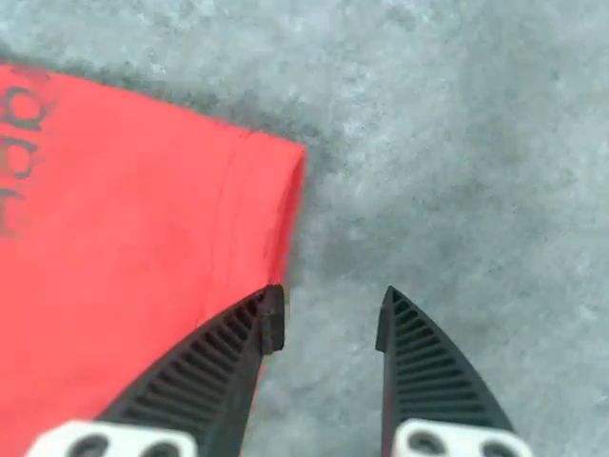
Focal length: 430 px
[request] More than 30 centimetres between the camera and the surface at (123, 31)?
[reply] nope
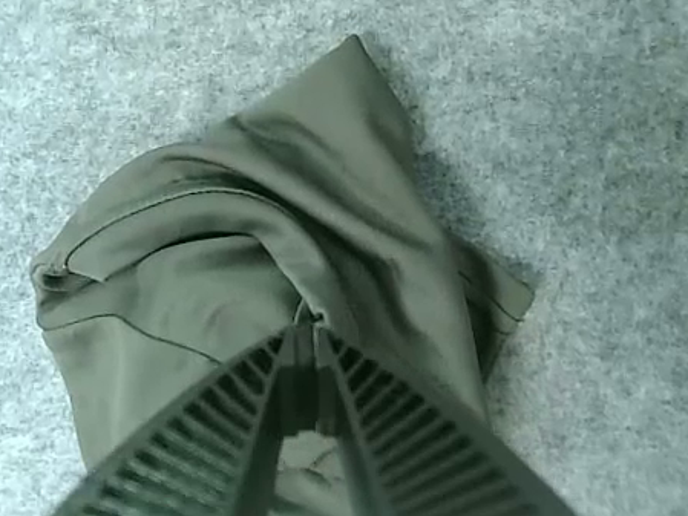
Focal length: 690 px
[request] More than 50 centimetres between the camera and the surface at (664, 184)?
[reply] nope
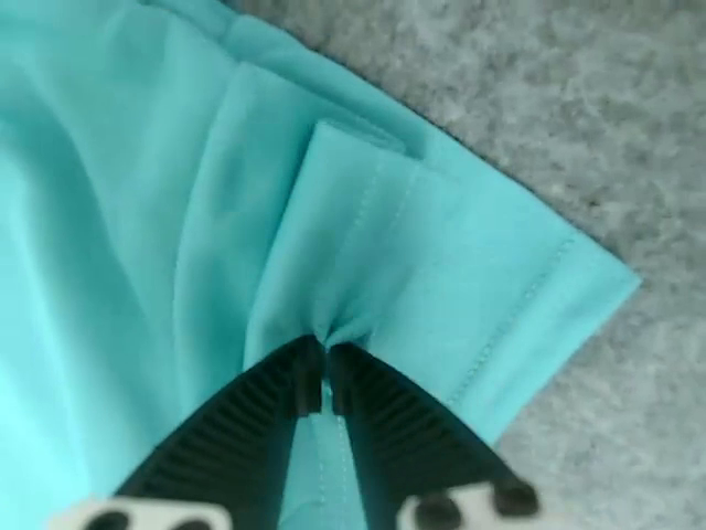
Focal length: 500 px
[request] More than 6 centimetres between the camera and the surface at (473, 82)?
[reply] yep
